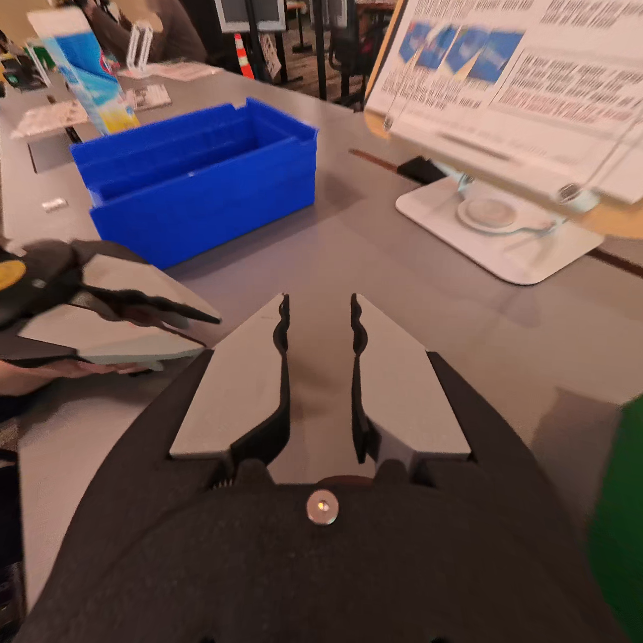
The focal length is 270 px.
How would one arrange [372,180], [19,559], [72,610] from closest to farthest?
1. [72,610]
2. [19,559]
3. [372,180]

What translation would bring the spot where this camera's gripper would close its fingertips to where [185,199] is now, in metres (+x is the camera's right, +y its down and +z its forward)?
(-0.155, -0.125, 0.155)

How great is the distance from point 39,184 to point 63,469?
634 millimetres

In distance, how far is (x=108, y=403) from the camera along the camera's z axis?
0.249 m

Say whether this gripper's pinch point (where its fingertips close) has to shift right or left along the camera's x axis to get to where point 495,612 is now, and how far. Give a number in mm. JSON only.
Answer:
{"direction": "right", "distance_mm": 25}

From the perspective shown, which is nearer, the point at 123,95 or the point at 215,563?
the point at 215,563

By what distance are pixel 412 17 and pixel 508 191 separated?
21.4cm

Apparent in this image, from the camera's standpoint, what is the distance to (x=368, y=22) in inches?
86.77

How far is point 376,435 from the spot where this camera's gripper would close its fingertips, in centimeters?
9.6

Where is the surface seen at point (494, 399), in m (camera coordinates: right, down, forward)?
(0.146, 0.065, 0.228)

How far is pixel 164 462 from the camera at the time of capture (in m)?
0.060

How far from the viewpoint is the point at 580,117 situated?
19.8cm

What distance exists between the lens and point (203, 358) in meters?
0.090

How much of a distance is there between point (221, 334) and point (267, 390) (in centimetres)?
23.0

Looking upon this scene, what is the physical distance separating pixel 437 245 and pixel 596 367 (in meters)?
0.202

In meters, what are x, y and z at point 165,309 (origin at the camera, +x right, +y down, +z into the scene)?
(-0.100, -0.008, 0.174)

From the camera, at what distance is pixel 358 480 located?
19.8cm

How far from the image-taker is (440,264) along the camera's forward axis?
32.9 centimetres

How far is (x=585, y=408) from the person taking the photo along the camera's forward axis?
0.715ft

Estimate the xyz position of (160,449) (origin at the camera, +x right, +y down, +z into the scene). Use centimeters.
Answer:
(-3.8, 3.0, 6.3)

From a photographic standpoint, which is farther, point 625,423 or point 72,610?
point 625,423

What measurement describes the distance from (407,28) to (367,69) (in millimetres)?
2760

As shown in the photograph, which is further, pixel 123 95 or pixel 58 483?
pixel 123 95

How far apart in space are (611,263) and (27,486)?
607mm

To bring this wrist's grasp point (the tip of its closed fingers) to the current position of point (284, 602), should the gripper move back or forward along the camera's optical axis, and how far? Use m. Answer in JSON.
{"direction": "back", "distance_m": 0.114}

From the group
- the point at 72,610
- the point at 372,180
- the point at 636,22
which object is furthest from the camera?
the point at 372,180

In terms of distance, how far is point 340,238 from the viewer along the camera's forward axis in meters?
0.374
